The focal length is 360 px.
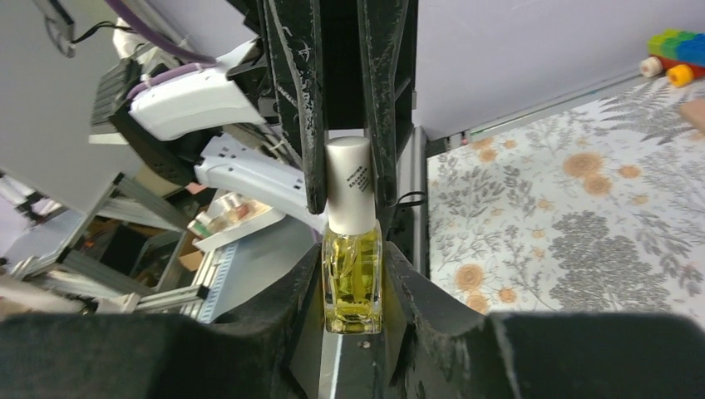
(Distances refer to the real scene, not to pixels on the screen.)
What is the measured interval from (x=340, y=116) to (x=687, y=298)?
15.54 inches

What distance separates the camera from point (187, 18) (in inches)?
24.11

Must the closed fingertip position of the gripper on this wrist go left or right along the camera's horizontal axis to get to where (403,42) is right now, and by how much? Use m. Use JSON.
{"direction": "right", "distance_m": 0.022}

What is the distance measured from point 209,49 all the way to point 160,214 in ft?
6.237

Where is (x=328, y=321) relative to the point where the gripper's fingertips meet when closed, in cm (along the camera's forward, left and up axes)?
(-2.5, 0.9, -2.2)

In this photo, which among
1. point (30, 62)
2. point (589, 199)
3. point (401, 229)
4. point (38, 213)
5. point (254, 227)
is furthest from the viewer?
point (38, 213)

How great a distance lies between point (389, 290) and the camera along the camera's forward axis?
102 mm

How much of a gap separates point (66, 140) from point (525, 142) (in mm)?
2133

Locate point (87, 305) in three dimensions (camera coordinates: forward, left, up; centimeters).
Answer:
(87.5, 66.0, -25.1)

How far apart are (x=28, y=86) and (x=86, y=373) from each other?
229.6cm

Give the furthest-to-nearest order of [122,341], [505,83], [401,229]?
[505,83]
[401,229]
[122,341]

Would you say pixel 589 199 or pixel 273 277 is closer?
pixel 589 199

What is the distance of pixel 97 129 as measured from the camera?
0.817 m

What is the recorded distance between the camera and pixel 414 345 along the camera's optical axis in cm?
6.2

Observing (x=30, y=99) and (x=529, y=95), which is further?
(x=30, y=99)

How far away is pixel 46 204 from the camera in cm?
246.7

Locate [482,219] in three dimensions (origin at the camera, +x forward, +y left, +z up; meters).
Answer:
(0.527, -0.186, -0.023)

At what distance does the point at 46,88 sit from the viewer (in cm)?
171.7

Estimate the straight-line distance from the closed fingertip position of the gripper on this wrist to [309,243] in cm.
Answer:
57.1

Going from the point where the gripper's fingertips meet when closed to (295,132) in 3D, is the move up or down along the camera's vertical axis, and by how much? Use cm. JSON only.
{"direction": "up", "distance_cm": 5.0}

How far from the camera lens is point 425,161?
0.681 meters

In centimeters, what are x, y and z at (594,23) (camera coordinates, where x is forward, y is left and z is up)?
(54.4, -36.6, 27.6)

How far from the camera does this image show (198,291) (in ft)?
2.570

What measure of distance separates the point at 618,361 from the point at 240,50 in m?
0.346

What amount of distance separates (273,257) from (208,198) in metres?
1.827

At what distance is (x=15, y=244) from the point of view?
2434 millimetres

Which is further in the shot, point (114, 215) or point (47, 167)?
point (114, 215)
